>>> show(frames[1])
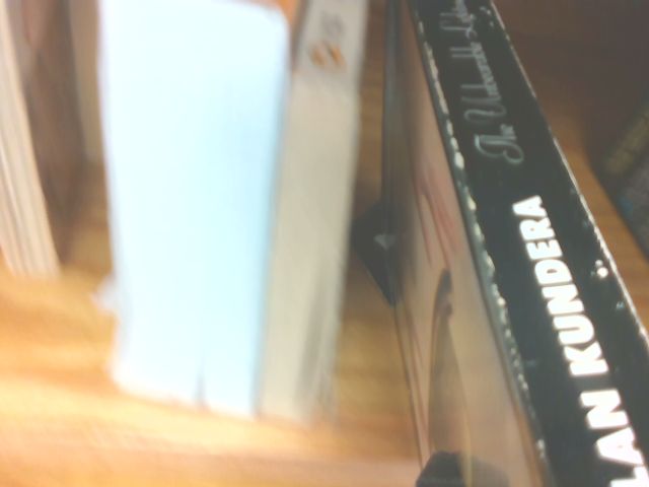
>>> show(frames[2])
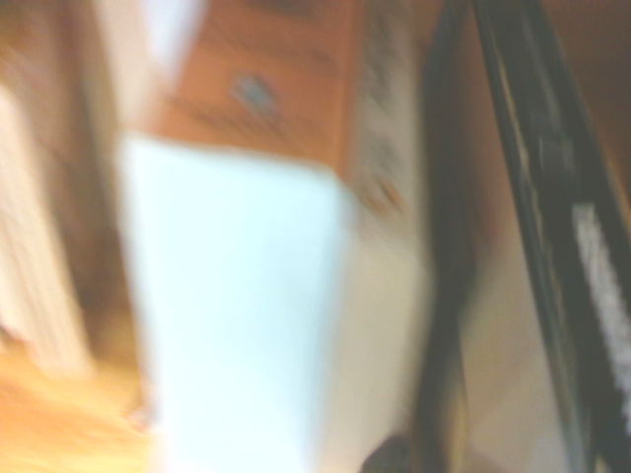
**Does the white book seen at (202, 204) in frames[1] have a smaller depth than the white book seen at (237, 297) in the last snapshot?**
No.

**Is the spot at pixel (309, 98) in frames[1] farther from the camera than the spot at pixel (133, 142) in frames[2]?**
Yes.

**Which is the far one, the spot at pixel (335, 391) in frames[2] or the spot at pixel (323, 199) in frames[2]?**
spot at pixel (335, 391) in frames[2]

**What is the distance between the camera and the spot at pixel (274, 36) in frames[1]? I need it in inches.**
5

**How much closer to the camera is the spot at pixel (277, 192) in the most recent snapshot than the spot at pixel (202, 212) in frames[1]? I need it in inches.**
2

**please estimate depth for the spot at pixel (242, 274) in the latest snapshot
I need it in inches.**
4

